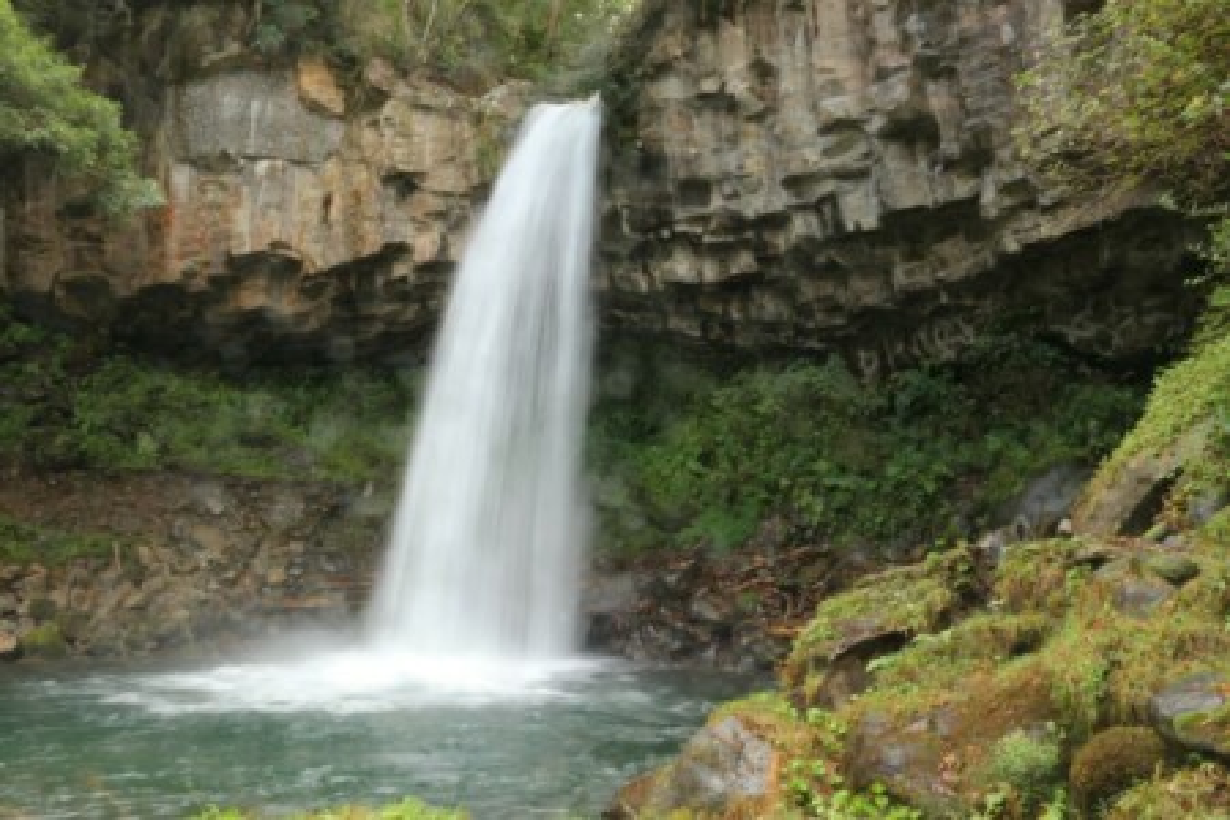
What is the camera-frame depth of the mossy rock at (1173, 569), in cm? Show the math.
Opposite edges: (1153, 555), (1192, 578)
True span across the view ≈ 26.7 cm
Apparent span = √((1192 - 1153)² + (578 - 555)²) = 45 px
Focal length ≈ 1150 px
Distance from the camera = focal length × true span / apparent span = 1150 × 26.7 / 45 = 682.3 cm
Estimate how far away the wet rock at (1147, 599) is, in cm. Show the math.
Opposite edges: (1114, 593), (1171, 593)
True span across the view ≈ 33.5 cm
Apparent span = 1171 - 1114 = 57 px
Distance from the camera = focal length × true span / apparent span = 1150 × 33.5 / 57 = 675.9 cm
